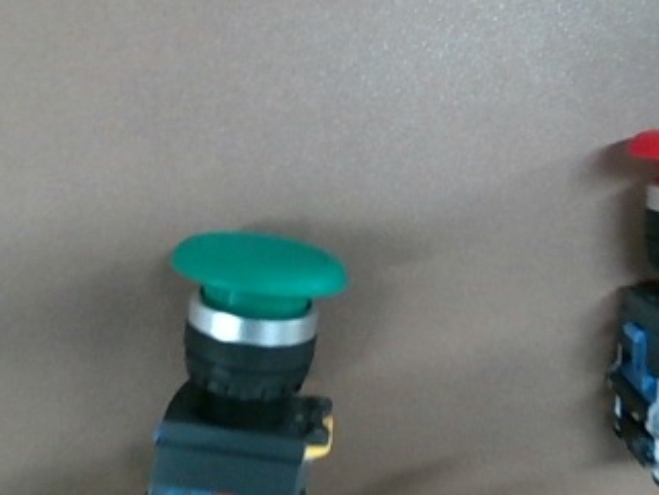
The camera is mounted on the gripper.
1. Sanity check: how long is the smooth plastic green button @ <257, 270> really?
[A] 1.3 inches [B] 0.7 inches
[A] 1.3 inches
